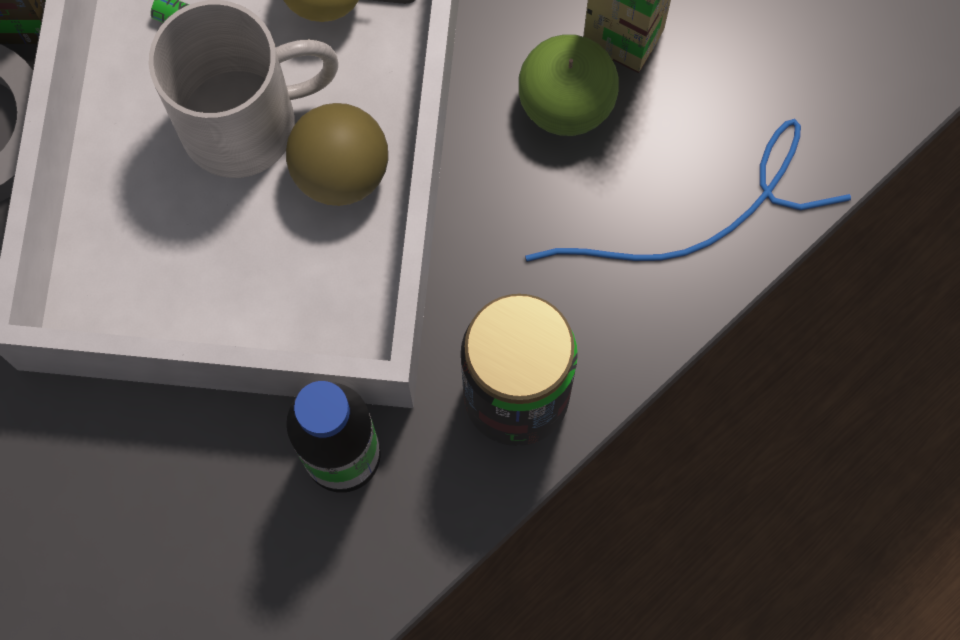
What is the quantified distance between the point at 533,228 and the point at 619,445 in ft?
3.00

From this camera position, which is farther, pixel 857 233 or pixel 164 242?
pixel 857 233

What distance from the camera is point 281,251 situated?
1.16m

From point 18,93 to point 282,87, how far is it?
189 millimetres

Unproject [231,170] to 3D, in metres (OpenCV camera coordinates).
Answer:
(-0.164, -0.099, 1.162)

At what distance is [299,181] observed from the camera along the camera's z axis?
44.48 inches

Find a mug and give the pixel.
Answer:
[224, 75]

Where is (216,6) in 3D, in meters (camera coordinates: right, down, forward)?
(-0.164, -0.195, 1.093)

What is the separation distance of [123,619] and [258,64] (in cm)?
37.2

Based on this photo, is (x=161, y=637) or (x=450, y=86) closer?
(x=161, y=637)

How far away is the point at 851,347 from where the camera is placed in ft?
6.82

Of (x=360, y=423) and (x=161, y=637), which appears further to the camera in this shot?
(x=161, y=637)

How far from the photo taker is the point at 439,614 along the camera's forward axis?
2.00m

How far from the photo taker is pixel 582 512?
202.9 centimetres

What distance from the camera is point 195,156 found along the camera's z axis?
3.800ft

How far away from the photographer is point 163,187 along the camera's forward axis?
3.853 feet

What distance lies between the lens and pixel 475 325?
1.01 metres

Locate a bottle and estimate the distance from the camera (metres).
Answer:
(334,436), 1.003 metres

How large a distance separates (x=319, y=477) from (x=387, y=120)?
0.26 metres
